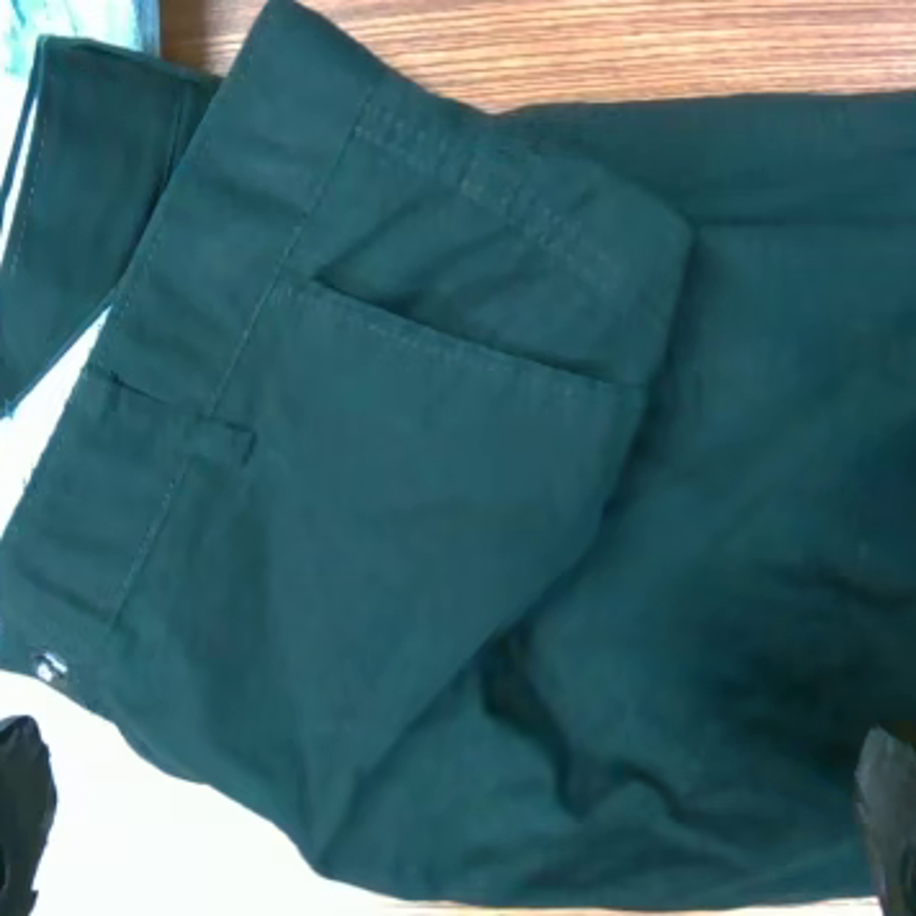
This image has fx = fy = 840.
> what's the forward distance to the cloth at (860, 294) from the fingertips along the approach axis
(A) 15.3 cm
(B) 22.7 cm
(C) 33.8 cm
(D) 10.3 cm
B
> The cloth at (860, 294), left or right of the fingertips, and how much?
(A) right by 14.5 cm
(B) left by 14.5 cm
A
